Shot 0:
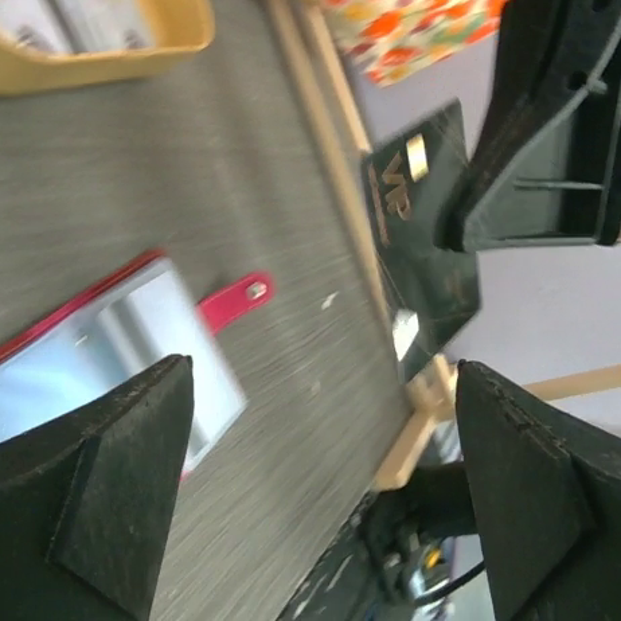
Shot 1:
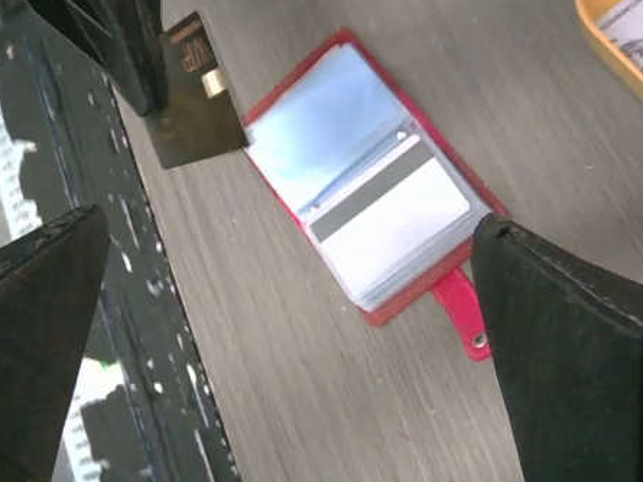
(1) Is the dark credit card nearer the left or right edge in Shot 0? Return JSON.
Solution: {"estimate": "right"}
